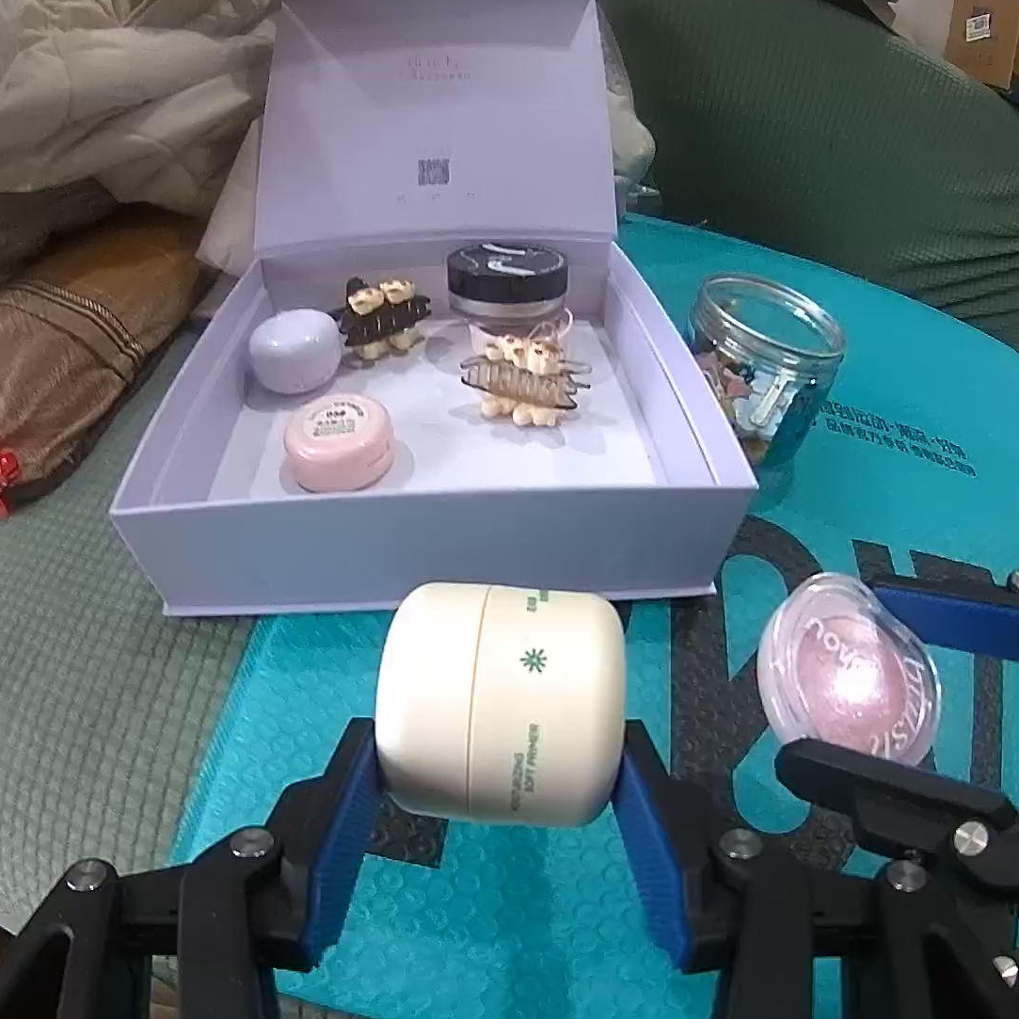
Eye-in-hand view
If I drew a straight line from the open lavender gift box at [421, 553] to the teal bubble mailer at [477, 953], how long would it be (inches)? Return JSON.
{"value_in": 5.3}
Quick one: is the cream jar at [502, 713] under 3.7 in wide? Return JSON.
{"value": true}
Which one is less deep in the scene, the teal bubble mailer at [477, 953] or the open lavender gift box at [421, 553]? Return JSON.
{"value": "teal bubble mailer"}
